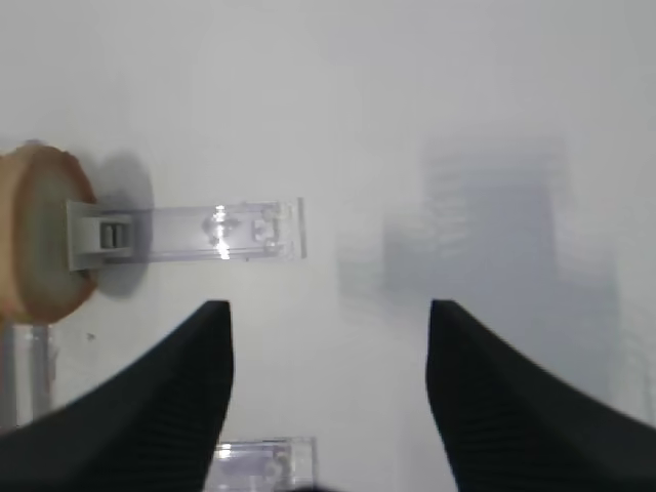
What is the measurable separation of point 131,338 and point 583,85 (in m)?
0.318

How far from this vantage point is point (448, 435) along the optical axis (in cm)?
10.6

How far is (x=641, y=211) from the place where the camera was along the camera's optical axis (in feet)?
0.986

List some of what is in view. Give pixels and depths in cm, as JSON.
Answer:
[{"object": "plain white counter", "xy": [410, 103], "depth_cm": 30.9}]

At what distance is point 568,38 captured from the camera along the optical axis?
0.998 ft

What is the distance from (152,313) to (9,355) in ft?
0.315

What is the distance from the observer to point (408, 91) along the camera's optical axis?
30.9 cm

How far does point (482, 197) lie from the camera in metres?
0.306

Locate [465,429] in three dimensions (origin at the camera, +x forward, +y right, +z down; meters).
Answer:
(0.095, 0.025, 0.038)

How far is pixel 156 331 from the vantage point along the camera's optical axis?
1.034 feet

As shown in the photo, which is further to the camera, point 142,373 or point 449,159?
point 449,159

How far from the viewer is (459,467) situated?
0.099 metres

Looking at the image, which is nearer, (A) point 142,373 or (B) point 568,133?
(A) point 142,373

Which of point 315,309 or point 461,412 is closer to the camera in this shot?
point 461,412

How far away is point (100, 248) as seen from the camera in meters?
0.277

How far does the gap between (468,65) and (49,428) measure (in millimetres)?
298

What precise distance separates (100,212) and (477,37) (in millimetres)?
252

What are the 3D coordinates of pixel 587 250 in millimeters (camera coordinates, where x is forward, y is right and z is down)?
(302, 154, 12)
